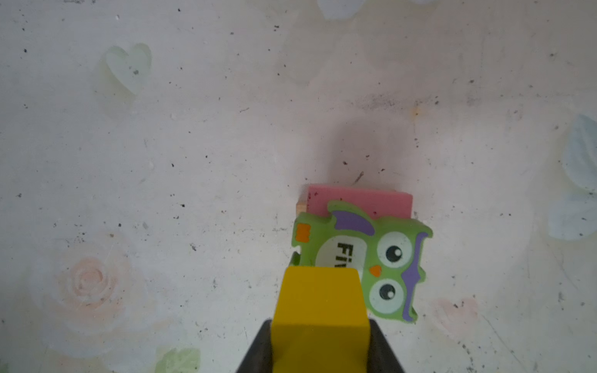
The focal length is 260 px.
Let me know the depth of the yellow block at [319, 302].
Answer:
3.5 inches
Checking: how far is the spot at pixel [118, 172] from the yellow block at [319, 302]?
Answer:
7.5 inches
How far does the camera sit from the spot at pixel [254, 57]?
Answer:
7.4 inches
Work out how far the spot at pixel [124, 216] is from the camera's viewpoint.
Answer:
8.2 inches
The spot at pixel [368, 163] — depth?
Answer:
7.3 inches
